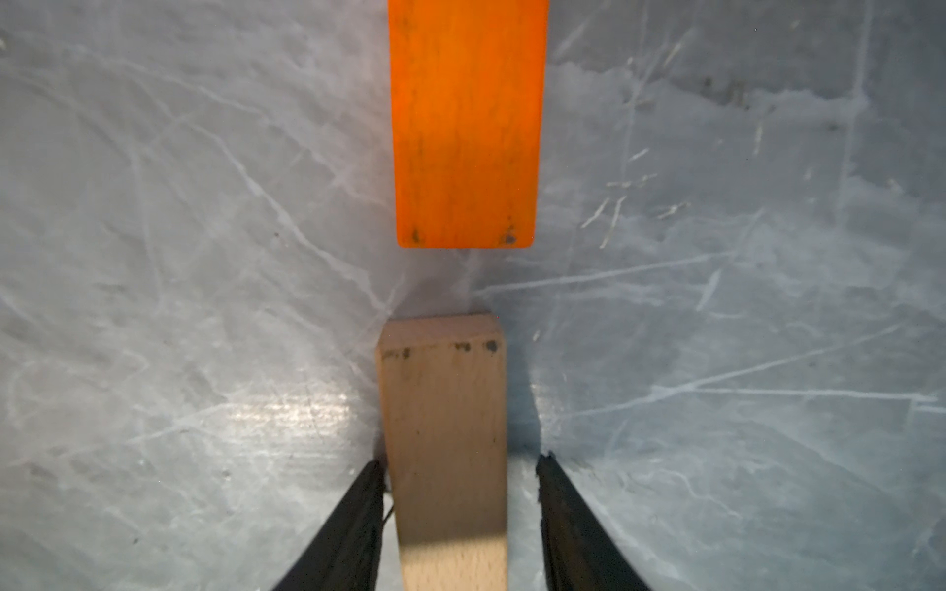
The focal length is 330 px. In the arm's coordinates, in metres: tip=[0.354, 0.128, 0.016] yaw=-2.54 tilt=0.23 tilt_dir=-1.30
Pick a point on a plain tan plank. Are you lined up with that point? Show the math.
Plain tan plank: at (441, 358)
Where the gripper would land: (465, 478)
Error right in the picture ≈ -0.006 m
Error up in the picture ≈ 0.041 m
Picture right, in the arm's axes = (cos(yaw), sin(yaw)) = (cos(-2.54), sin(-2.54)) = (-0.824, -0.566)
Picture up, in the arm's axes = (-sin(yaw), cos(yaw)) = (0.566, -0.824)
Move = error right · picture right + error up · picture up = -0.006 · (-0.824, -0.566) + 0.041 · (0.566, -0.824) = (0.028, -0.030) m
New position = tip + move = (0.354, 0.128) + (0.028, -0.030) = (0.382, 0.098) m
Length of the move = √(0.028² + (-0.030)²) = 0.041 m
Lined up (within 0.02 m)? 0.041 ≥ 0.02, so no
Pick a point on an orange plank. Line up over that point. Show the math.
Orange plank: at (468, 48)
Where the gripper would land: (465, 478)
Error right in the picture ≈ -0.001 m
Error up in the picture ≈ 0.098 m
Picture right, in the arm's axes = (cos(yaw), sin(yaw)) = (cos(-2.54), sin(-2.54)) = (-0.824, -0.566)
Picture up, in the arm's axes = (-sin(yaw), cos(yaw)) = (0.566, -0.824)
Move = error right · picture right + error up · picture up = -0.001 · (-0.824, -0.566) + 0.098 · (0.566, -0.824) = (0.056, -0.080) m
New position = tip + move = (0.354, 0.128) + (0.056, -0.080) = (0.410, 0.048) m
Length of the move = √(0.056² + (-0.080)²) = 0.098 m
Lined up before moving (within 0.02 m)? 0.098 ≥ 0.02, so no
